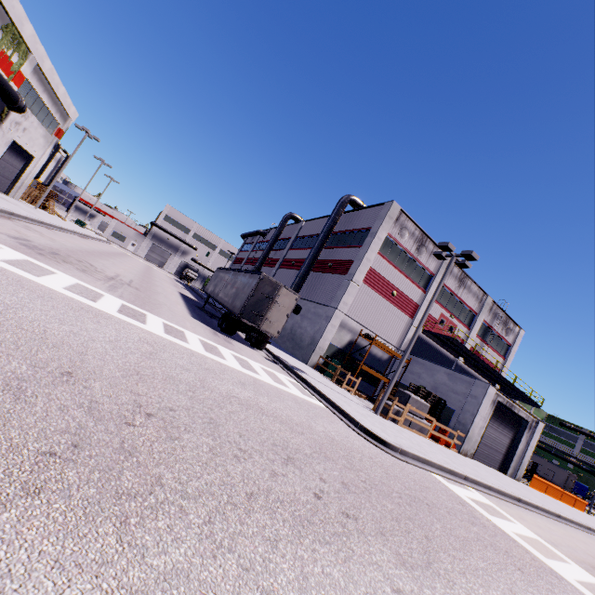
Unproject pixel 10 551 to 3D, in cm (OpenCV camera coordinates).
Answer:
(-167, 148, 173)

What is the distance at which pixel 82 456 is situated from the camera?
2703mm

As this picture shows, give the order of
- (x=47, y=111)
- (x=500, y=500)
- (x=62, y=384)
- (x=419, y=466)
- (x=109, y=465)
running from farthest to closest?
(x=47, y=111)
(x=500, y=500)
(x=419, y=466)
(x=62, y=384)
(x=109, y=465)

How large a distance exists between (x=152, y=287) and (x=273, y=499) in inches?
749

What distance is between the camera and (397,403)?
15.9 metres

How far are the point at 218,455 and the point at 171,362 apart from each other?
132 inches

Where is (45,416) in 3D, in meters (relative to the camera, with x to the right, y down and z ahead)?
(-2.49, 1.18, 2.94)

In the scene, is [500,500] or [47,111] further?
[47,111]

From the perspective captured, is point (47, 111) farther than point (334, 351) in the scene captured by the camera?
Yes

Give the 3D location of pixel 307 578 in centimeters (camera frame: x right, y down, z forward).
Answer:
(9, 258, 273)

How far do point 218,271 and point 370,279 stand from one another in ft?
45.8

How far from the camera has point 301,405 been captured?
954cm

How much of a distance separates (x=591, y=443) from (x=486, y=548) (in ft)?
303

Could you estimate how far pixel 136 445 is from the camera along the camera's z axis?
3258 millimetres

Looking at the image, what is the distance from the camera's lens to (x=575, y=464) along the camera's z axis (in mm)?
65812

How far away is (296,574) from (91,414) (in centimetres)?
270

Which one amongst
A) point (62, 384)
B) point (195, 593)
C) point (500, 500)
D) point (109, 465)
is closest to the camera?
point (195, 593)

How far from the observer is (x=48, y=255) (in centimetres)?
1138

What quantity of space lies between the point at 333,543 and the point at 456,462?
14.0 m

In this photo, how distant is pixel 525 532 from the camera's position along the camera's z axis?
917 centimetres

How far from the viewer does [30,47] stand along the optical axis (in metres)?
20.4

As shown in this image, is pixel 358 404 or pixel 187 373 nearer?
pixel 187 373

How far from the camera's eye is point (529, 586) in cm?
529
